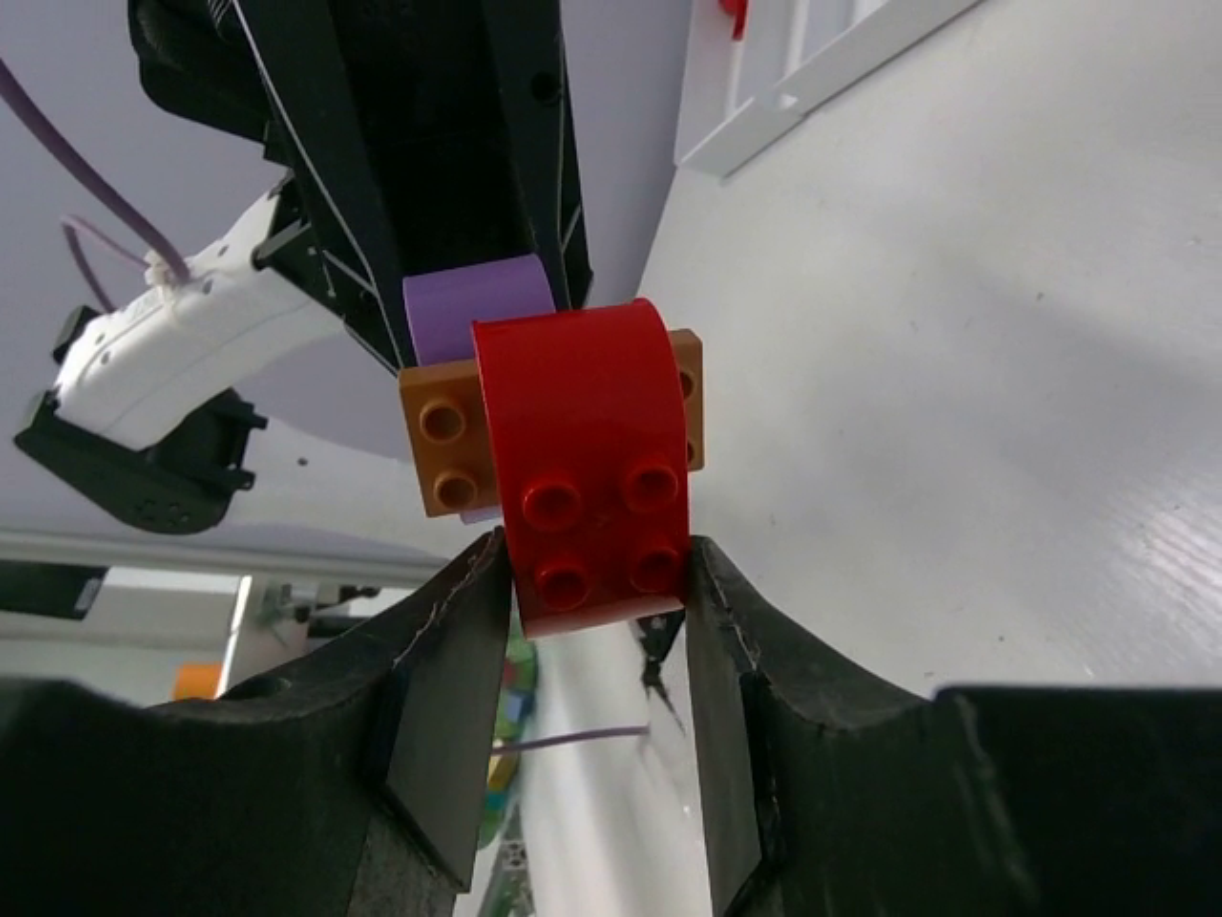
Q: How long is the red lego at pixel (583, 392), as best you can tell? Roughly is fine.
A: 2 inches.
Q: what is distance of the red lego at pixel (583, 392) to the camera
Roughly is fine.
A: 5 inches from the camera.
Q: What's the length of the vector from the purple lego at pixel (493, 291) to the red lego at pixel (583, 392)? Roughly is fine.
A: I'd say 2 inches.
